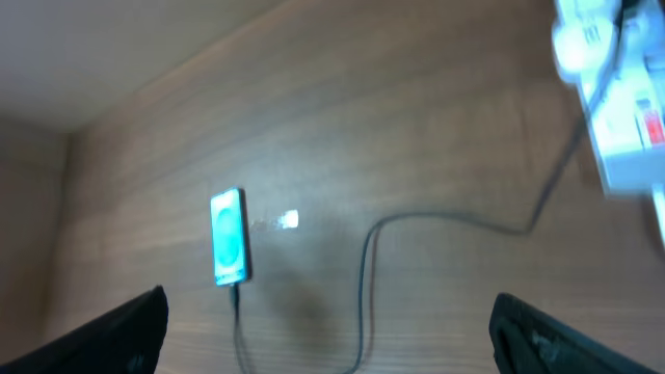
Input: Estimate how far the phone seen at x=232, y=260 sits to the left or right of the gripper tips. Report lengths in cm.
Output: 14.9 cm to the left, more or less.
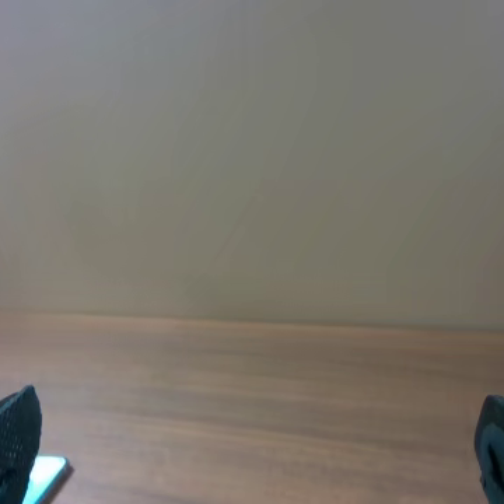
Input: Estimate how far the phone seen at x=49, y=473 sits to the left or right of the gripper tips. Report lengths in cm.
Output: 19.8 cm to the left, more or less.
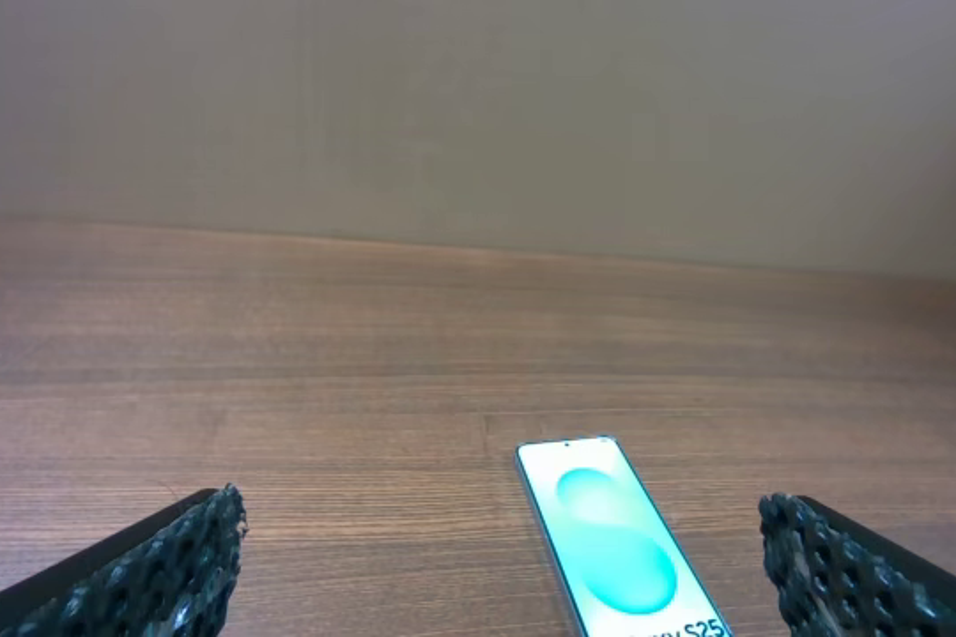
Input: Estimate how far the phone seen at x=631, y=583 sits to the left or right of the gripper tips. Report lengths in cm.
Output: 5.9 cm to the right, more or less.
